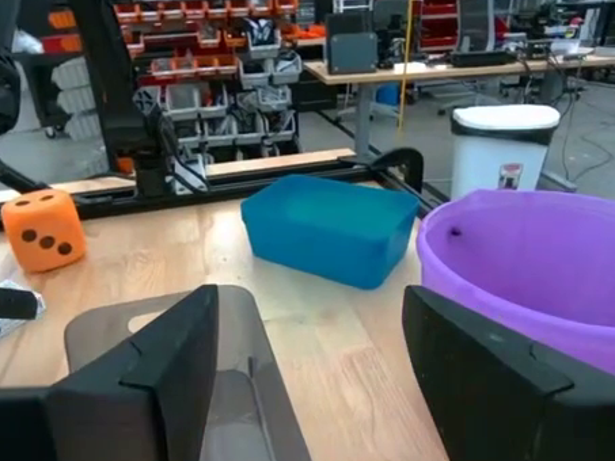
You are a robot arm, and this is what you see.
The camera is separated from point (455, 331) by eight centimetres.
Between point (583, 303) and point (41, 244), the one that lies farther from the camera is point (41, 244).
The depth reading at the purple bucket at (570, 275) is thirty-six centimetres.
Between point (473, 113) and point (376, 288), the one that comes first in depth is point (376, 288).
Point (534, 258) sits thirty-seven centimetres from the camera.
